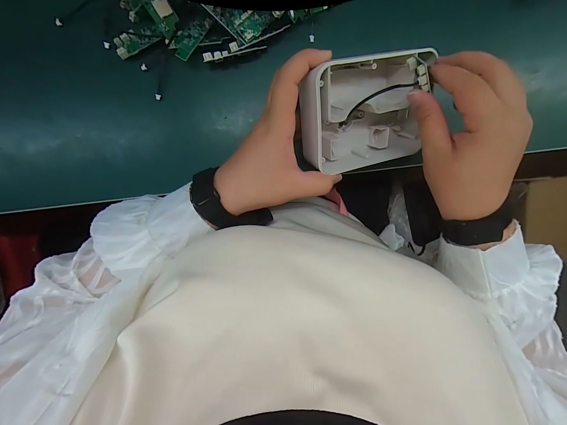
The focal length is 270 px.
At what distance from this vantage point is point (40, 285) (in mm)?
244

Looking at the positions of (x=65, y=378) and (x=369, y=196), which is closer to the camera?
(x=65, y=378)

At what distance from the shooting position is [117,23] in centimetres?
29.2

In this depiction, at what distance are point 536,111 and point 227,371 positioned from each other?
42.3 cm

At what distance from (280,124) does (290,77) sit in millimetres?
37

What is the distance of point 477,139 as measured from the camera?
0.673 feet

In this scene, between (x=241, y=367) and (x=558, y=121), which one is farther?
(x=558, y=121)

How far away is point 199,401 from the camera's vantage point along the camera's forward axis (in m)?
0.137

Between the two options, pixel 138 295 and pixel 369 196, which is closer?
pixel 138 295

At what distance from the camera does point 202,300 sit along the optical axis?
7.01 inches

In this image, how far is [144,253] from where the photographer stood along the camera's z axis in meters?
0.251

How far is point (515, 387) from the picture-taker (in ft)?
0.555

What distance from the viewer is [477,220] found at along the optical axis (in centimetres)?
23.6

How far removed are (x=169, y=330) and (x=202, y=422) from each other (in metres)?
0.052

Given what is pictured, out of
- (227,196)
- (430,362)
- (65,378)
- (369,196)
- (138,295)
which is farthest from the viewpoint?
(369,196)

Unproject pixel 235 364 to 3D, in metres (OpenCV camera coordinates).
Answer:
(-0.027, 0.086, 0.153)

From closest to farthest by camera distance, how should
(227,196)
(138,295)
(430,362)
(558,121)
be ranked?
1. (430,362)
2. (138,295)
3. (227,196)
4. (558,121)

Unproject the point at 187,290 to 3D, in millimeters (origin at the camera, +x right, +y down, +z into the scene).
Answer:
(-65, 53, 182)

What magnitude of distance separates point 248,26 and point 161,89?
0.121 metres

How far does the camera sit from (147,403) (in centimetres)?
13.2

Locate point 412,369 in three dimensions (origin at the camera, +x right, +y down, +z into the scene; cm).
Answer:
(8.0, 9.7, 16.6)

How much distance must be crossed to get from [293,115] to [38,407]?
0.244 metres

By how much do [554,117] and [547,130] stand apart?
0.017 metres
